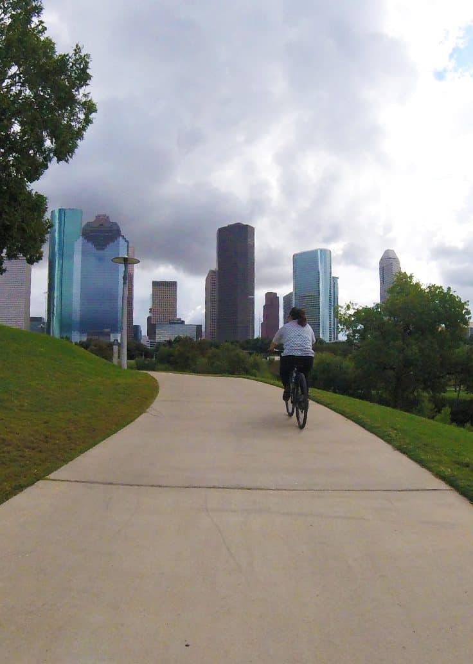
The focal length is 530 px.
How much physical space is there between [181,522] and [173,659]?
1.51m

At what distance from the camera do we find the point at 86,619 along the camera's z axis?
2.54 meters

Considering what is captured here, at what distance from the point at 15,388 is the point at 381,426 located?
6.99 m

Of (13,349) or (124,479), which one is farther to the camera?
(13,349)

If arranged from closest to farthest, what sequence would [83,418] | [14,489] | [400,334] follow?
1. [14,489]
2. [83,418]
3. [400,334]

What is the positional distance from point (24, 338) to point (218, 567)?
19.3 meters

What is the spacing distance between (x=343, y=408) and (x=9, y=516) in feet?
22.1

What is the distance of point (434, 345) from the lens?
33250 millimetres

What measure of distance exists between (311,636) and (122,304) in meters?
23.5

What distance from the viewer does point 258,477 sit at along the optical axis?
4906mm

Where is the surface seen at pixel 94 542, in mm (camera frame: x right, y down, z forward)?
(-912, 1348, 3412)

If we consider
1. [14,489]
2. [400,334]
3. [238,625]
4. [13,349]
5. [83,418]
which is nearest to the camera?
[238,625]

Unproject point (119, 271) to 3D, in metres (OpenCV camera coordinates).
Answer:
(-6.25, -3.25, 28.53)

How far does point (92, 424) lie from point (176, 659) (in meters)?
5.42

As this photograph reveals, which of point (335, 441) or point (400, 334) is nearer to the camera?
point (335, 441)

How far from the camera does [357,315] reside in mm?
35438

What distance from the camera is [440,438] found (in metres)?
7.16

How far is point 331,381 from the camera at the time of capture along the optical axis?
140 ft

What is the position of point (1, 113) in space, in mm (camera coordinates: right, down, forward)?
(-3400, -3158, 7711)

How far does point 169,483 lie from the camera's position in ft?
15.4

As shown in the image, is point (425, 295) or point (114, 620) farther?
point (425, 295)

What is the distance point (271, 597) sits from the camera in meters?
2.77

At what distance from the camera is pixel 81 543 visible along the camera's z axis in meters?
3.40
